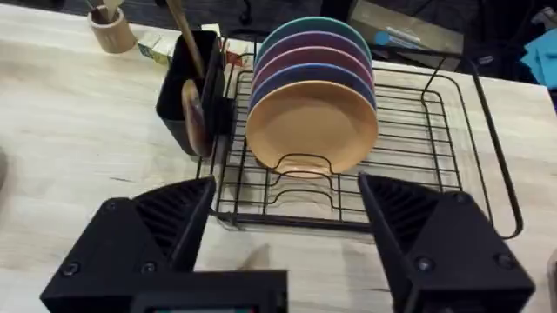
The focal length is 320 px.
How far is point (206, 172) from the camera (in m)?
0.49
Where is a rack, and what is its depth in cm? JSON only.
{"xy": [426, 155], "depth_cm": 54.0}
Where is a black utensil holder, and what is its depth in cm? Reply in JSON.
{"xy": [218, 109], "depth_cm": 47.9}
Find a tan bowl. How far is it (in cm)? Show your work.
Position in the image: (314, 118)
Endpoints: (246, 129), (377, 129)
Size in the image = 377 - 246 = 131 px
True size ≈ 17.4 cm
Distance = focal length * true size / size in the image = 320 * 17.4 / 131 = 42.5 cm
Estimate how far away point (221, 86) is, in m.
0.49
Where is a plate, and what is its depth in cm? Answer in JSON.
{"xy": [308, 55], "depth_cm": 38.6}
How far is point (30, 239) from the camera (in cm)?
41.9
